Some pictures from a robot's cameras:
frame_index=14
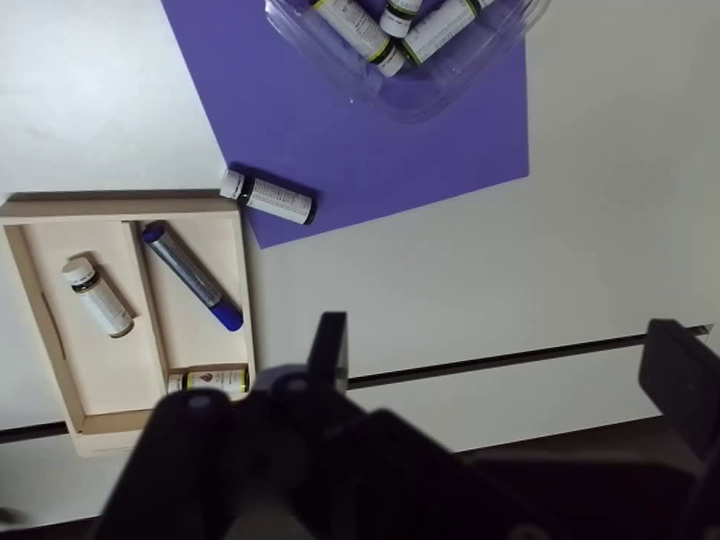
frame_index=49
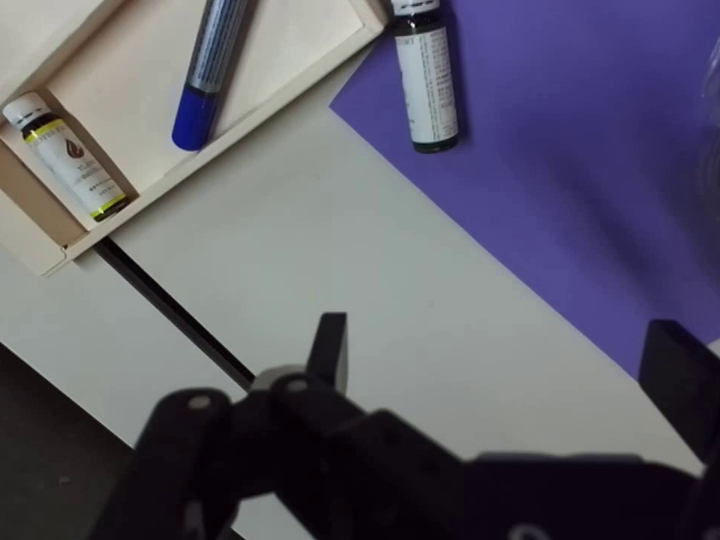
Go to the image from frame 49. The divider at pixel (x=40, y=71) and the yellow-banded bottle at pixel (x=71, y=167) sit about five centimetres from each other.
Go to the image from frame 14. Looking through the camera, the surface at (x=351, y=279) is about fifty-five centimetres away.
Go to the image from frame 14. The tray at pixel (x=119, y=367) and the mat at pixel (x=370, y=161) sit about thirty-three centimetres from each other.
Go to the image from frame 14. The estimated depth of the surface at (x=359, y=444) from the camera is nine centimetres.
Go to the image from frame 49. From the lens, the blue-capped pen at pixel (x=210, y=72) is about thirty centimetres away.
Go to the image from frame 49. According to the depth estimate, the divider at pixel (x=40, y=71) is thirty-two centimetres from the camera.
